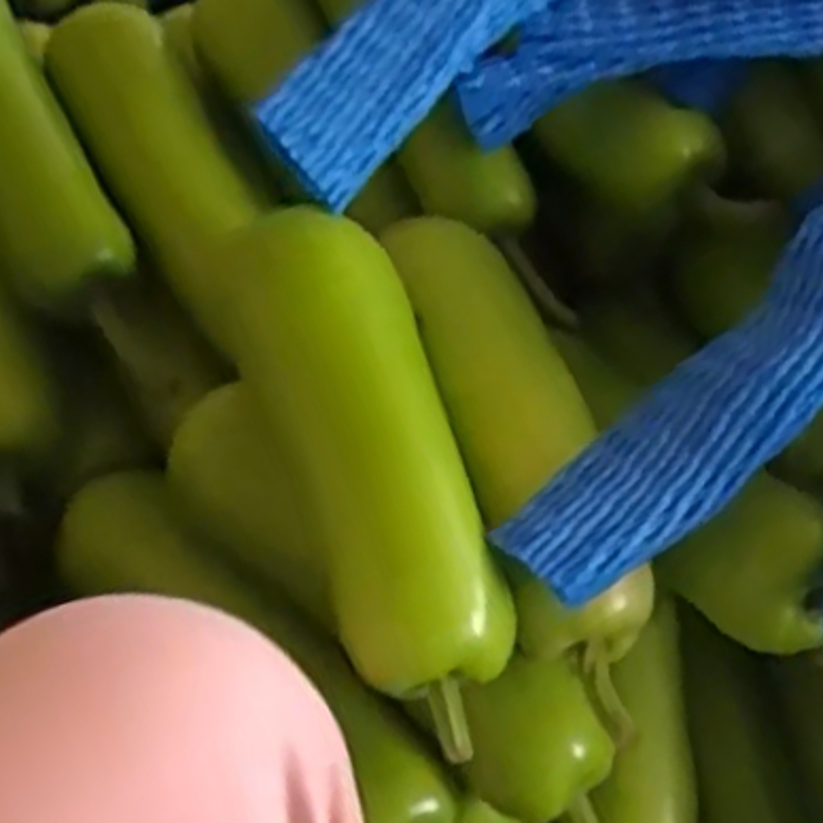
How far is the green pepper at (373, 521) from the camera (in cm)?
46.6
